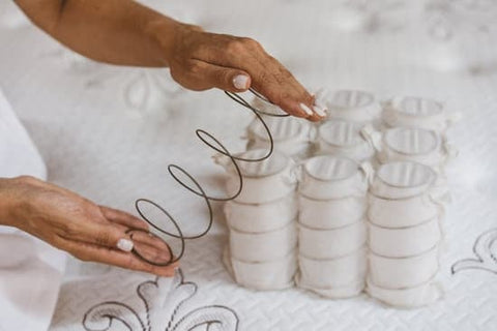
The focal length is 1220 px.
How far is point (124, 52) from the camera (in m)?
1.182
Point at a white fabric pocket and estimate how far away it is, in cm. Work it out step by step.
Position in the image: (260, 177)
Opposite edges: (228, 176), (296, 179)
Apparent size = √((296 − 228)² + (179 − 176)²) = 68 px
Real size ≈ 5.9 cm
Depth = focal length × real size / apparent size = 1220 × 5.9 / 68 = 105.9 cm
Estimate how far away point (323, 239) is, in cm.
106.0
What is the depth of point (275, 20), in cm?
143.0
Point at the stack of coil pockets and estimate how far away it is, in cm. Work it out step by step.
Position in the image: (343, 200)
Opposite edges: (225, 251), (455, 154)
Apparent size = √((455 − 225)² + (251 − 154)²) = 250 px
Real size ≈ 21.9 cm
Depth = focal length × real size / apparent size = 1220 × 21.9 / 250 = 106.9 cm
